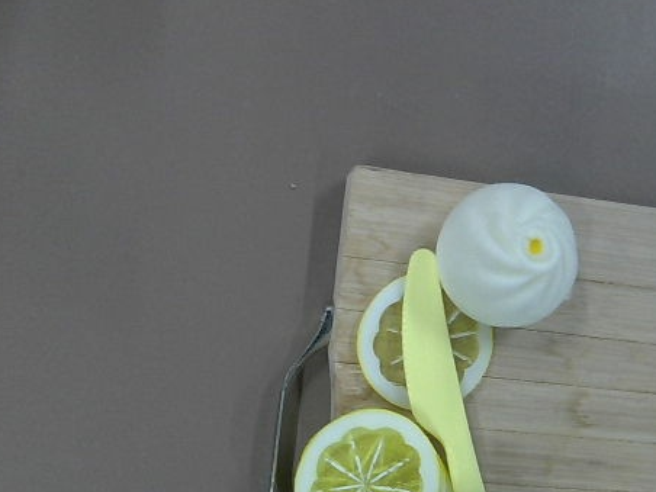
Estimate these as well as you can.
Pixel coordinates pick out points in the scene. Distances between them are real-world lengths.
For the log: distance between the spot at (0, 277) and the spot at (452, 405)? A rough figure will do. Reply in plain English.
approx 190 mm
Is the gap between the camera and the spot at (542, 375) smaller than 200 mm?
No
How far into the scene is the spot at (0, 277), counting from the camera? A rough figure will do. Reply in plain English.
Depth: 282 mm.
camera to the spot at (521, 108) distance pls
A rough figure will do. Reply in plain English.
Approximately 318 mm.
